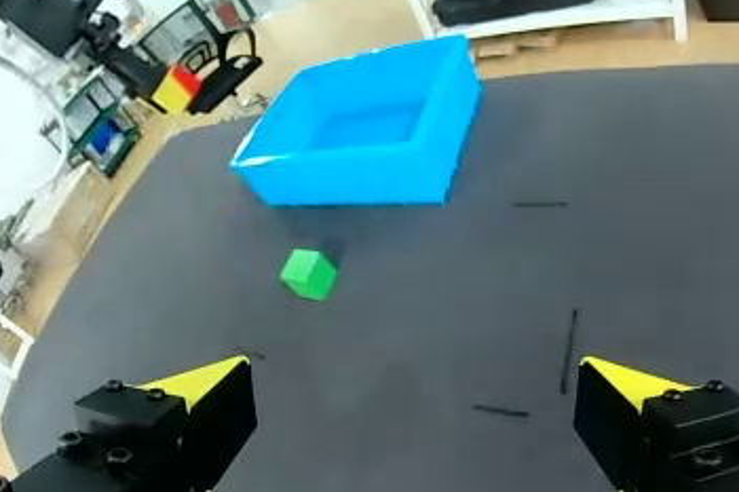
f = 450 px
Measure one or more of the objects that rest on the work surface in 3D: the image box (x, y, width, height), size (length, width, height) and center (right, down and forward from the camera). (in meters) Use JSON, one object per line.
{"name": "green cube", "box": [281, 249, 57, 51], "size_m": [0.037, 0.034, 0.027], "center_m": [-0.051, 0.028, 0.380]}

